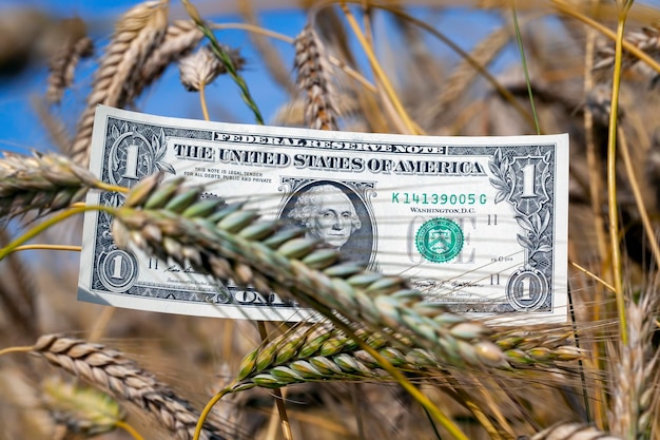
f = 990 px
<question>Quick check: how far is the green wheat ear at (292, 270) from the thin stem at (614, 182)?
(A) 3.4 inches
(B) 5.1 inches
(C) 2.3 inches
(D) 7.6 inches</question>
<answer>B</answer>
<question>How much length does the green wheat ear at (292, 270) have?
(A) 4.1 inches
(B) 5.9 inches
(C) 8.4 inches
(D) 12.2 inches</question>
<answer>A</answer>
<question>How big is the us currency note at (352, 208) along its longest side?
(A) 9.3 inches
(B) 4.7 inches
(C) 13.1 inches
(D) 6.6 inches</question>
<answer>D</answer>
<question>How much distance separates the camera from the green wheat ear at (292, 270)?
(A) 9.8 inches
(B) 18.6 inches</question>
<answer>A</answer>
